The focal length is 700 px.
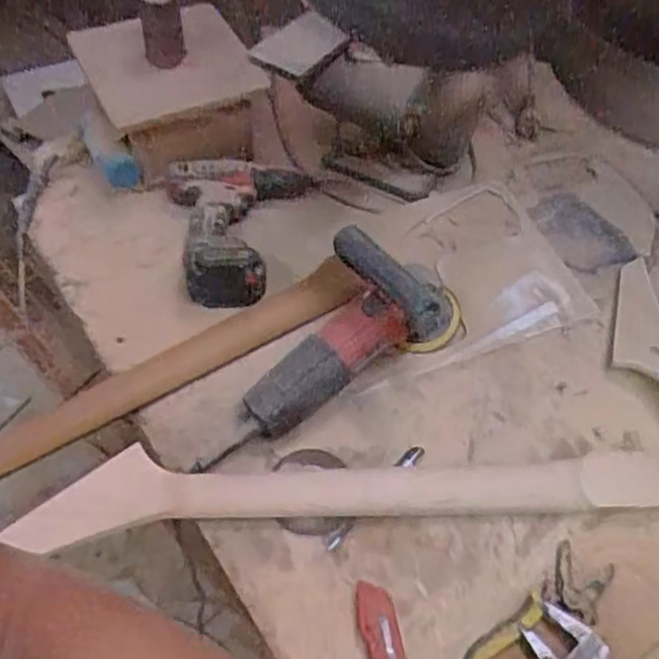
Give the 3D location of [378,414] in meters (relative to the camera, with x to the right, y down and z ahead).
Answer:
(0.053, 0.092, 0.753)

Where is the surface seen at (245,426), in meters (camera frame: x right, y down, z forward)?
(-0.086, 0.100, 0.715)

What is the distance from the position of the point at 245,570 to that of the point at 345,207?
46.9 cm

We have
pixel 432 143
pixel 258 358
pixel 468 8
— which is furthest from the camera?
pixel 432 143

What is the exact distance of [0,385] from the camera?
60.36 inches

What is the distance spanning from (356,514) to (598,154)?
62.3 cm

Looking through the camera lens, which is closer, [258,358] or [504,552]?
[504,552]

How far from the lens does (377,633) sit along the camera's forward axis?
605mm

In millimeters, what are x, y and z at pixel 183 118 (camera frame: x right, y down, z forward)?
(-185, -268, 884)

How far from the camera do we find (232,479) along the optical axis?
2.202 feet

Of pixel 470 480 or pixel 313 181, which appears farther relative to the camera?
pixel 313 181

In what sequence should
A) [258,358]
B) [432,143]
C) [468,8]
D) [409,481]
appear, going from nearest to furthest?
1. [468,8]
2. [409,481]
3. [258,358]
4. [432,143]

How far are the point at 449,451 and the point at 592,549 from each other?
0.540 feet

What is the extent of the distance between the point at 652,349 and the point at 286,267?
0.443 metres

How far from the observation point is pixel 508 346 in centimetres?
80.1

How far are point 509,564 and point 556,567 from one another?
0.043 meters

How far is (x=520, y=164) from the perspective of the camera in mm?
982

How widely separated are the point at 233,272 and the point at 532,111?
0.515m

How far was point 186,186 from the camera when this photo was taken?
86.8cm

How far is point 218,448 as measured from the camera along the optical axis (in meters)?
0.721

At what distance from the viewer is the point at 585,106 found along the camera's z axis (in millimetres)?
1025

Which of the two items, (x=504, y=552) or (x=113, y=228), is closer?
(x=504, y=552)

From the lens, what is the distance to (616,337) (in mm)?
806
